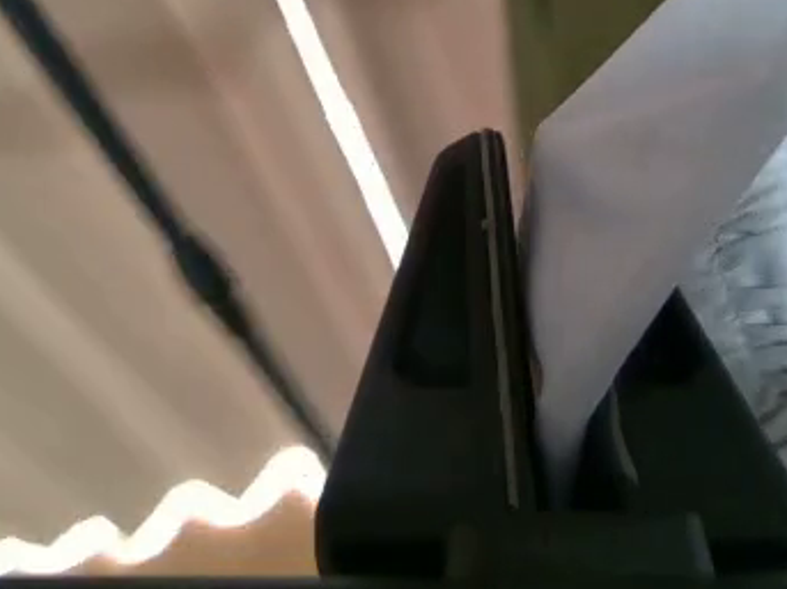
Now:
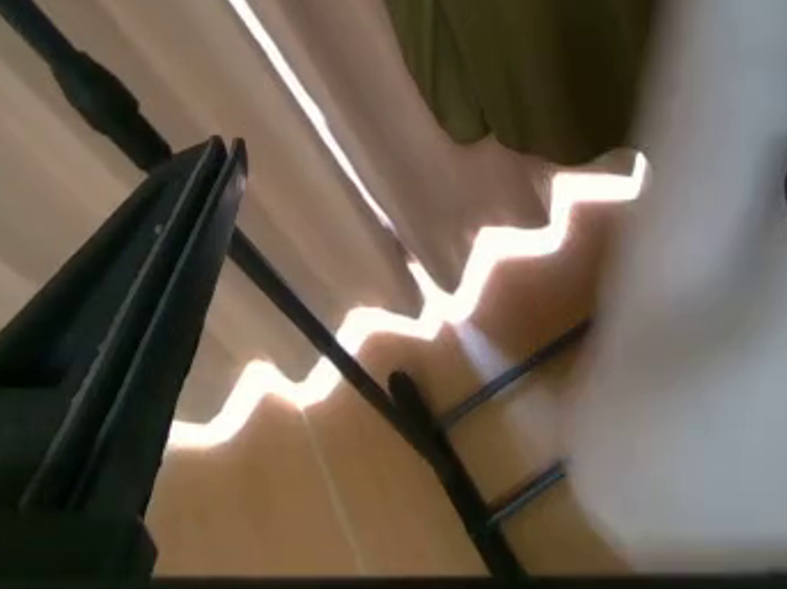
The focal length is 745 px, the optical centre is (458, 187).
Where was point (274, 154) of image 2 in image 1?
[349, 269]
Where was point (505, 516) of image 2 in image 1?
out of view
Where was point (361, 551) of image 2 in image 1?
out of view
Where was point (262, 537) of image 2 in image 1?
out of view
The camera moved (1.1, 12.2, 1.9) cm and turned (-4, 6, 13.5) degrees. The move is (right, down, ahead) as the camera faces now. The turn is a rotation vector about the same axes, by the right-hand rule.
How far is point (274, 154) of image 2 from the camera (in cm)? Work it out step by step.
In image 1: (349, 269)
Lens distortion: small
Without the rotation = (349, 269) rotated by (4, -6, -13.5) degrees = (286, 251)
Parallax in y = 251 - 154 = 97 px
Pixels from centre = 251 - 187 = 64 px
Depth = (focal length * move down - pixels from centre * move ahead) / parallax = (745 * 12.2 - 64 * 1.9) / 97 = (9089 - 121.6) / 97 = 8967.4 / 97 = 92.4 cm
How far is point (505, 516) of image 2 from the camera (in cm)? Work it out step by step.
In image 1: out of view, so can't triangulate
Estimated depth ~ 99.0 cm
